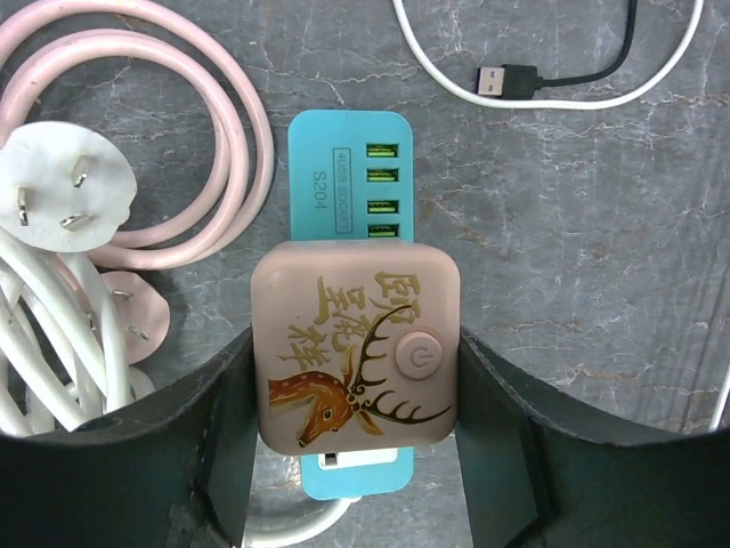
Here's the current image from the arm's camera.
Prompt: Relative to the plug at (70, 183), is steering to the right a move toward or away from it?
[A] toward
[B] away from
Response: [B] away from

Prompt: From the middle of the image, which direction, right or left, should a sideways sweep go so that it reaches the border having never met the plug?
[A] left
[B] right
Response: [B] right

Prompt: Towing the teal power strip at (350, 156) and the plug away from the lens together, is the plug the trailing one?
[A] no
[B] yes
Response: [B] yes

Prompt: If the camera moved only as far as the teal power strip is away, would it still fall short of the plug?
[A] no
[B] yes
Response: [A] no

